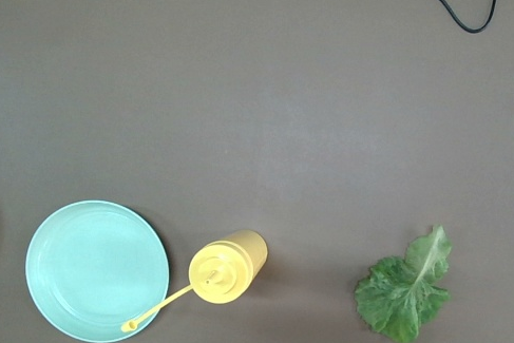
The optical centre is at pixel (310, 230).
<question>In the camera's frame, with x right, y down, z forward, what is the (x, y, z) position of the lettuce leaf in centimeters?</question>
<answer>(12.1, 9.3, 56.4)</answer>
